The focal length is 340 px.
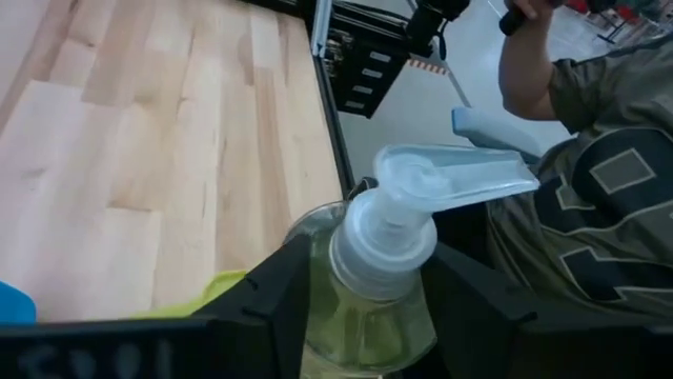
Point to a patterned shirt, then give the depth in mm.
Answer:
(599,200), 538 mm

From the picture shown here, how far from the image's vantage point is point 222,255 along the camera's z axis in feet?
1.010

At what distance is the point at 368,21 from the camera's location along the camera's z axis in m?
0.689

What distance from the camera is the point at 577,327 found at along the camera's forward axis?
4.8 cm

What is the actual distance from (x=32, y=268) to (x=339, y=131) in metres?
0.348

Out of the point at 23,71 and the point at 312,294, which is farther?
the point at 23,71

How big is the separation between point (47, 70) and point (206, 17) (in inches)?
9.10

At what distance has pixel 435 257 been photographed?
9.2cm

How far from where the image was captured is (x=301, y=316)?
0.086 m

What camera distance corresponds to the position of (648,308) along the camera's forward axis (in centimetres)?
47.8

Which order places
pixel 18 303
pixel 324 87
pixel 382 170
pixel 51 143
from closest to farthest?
pixel 382 170, pixel 18 303, pixel 51 143, pixel 324 87

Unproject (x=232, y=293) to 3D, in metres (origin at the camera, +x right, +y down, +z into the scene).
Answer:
(-0.021, 0.020, 0.068)

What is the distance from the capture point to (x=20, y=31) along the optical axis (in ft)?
1.184

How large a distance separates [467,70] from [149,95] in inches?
109.47

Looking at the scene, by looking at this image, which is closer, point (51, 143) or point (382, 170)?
point (382, 170)

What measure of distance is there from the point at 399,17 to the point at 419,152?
0.761 m

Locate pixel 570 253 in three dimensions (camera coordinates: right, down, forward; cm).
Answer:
(37.4, 9.8, 54.6)

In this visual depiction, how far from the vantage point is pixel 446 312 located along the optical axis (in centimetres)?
8.6
